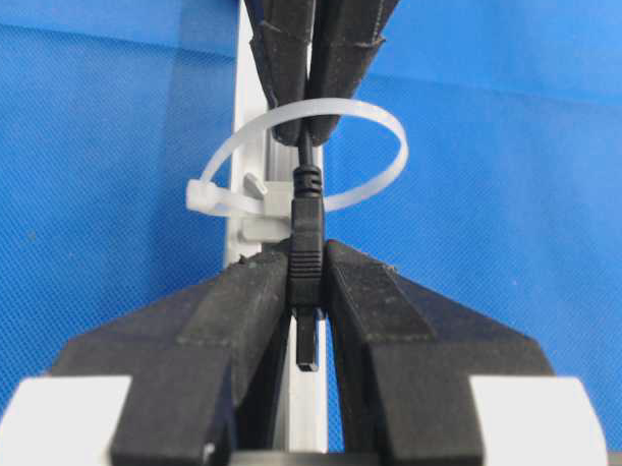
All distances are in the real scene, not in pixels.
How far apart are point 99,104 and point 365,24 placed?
0.410 feet

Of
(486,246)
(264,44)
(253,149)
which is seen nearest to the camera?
(264,44)

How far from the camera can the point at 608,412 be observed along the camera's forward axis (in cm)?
21.2

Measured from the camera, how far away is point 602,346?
223 millimetres

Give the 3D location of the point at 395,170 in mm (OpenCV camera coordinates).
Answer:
(24, -17, 181)

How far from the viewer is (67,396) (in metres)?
0.066

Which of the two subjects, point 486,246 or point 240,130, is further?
point 486,246

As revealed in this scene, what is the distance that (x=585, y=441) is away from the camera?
0.202 feet

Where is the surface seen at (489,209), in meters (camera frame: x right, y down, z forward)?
(0.066, -0.009, 0.243)

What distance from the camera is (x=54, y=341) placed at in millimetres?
190

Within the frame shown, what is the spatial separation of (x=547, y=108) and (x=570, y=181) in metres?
0.037

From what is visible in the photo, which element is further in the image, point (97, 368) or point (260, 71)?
point (260, 71)

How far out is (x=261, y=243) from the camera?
18.0 centimetres

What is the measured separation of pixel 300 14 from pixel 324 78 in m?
0.019

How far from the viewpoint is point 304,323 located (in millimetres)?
145

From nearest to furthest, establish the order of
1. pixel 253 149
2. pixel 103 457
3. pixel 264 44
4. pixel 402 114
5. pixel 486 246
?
pixel 103 457 < pixel 264 44 < pixel 253 149 < pixel 486 246 < pixel 402 114

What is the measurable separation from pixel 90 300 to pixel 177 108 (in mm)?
81

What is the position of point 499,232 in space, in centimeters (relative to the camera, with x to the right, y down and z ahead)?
(6.9, 0.0, 23.8)

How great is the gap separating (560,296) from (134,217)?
150 mm

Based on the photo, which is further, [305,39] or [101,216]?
[101,216]

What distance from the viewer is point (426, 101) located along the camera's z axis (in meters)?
0.263

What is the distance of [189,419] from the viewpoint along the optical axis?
0.208 feet

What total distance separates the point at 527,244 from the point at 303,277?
4.89 inches
